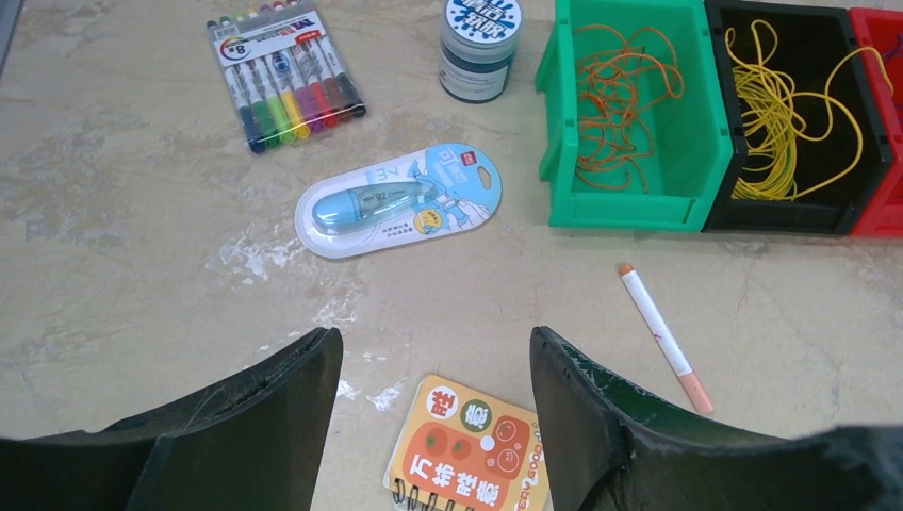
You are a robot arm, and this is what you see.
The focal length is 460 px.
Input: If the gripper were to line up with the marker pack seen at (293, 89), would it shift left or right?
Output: left
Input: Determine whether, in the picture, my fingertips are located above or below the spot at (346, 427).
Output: above
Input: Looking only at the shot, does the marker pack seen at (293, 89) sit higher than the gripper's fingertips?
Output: yep
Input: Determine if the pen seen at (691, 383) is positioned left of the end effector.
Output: nope
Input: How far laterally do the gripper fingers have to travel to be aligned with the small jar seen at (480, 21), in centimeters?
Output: right by 2.5 cm
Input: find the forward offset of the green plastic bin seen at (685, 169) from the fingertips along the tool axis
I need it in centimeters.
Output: approx. 21.3 cm
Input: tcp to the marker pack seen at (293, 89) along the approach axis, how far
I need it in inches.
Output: approx. 11.3 in
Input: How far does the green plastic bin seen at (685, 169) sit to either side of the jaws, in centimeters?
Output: right by 18.7 cm
